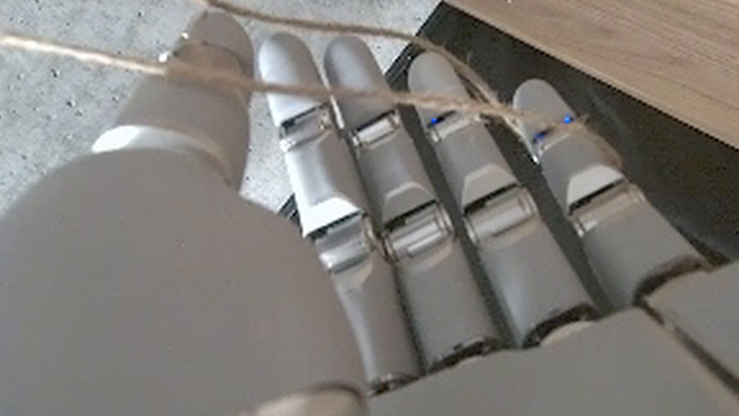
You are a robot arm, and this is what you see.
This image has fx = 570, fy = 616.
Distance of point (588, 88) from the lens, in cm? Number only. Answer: 61.2
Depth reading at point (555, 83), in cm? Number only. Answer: 65.5
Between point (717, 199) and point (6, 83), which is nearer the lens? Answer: point (717, 199)
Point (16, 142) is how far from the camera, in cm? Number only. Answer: 84.5
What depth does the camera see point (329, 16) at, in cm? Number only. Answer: 93.5
